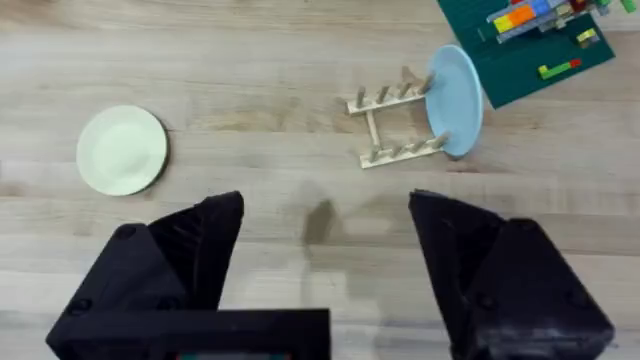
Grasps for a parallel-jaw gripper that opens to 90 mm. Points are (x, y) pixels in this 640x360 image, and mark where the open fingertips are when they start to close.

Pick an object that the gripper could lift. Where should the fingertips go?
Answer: [[357, 163], [383, 142]]

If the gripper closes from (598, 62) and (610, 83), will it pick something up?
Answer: No

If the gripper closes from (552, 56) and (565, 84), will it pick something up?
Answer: Yes

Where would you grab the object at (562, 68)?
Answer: [[553, 60], [563, 82]]

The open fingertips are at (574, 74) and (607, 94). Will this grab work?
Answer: No

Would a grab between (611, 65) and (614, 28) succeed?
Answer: No

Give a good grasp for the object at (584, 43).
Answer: [[567, 33], [599, 53]]

